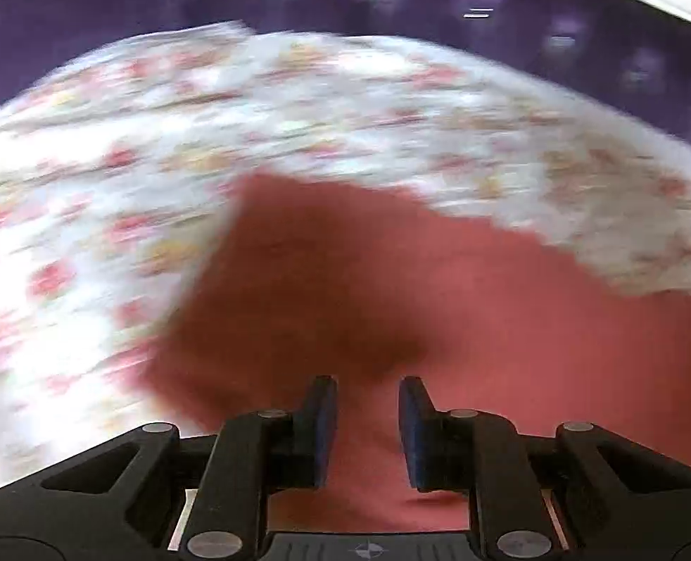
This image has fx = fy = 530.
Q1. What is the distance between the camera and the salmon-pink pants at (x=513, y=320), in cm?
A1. about 25.1 centimeters

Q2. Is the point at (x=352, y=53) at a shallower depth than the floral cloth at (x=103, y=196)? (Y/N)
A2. N

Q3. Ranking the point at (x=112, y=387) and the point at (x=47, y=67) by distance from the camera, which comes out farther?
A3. the point at (x=47, y=67)

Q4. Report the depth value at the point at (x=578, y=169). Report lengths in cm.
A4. about 39.6 centimeters

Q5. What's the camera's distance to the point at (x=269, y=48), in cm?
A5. about 43.0 centimeters

